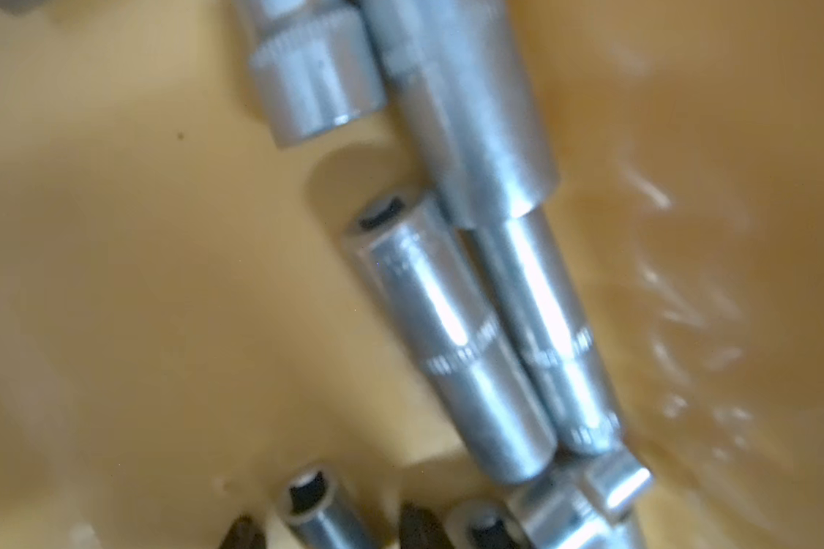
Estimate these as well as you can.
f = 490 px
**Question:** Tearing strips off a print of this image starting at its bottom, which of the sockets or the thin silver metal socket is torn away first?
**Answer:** The thin silver metal socket.

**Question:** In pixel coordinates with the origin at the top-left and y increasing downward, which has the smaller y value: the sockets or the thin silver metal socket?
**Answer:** The sockets.

